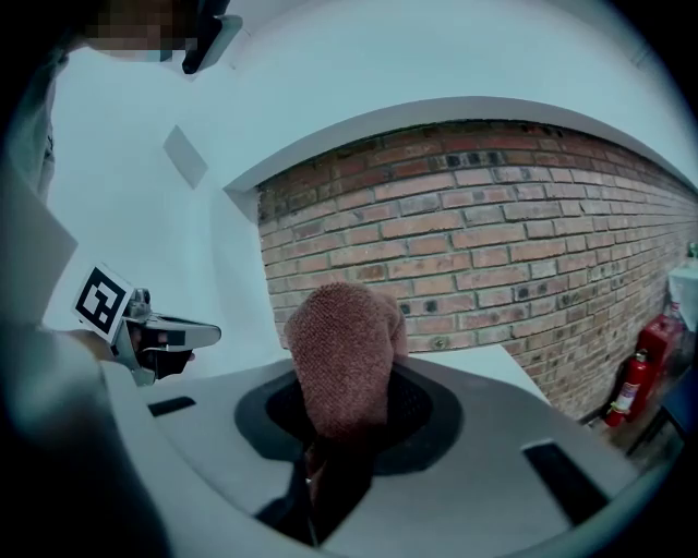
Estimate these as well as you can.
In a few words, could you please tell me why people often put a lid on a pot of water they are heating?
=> To make it boil faster
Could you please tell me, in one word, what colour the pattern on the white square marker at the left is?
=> Black
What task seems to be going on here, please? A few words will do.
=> Handling a brownish-red cloth
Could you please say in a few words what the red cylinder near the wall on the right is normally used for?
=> Putting out fires
Range to the cloth near (344, 350)?
=> 7.0 cm.
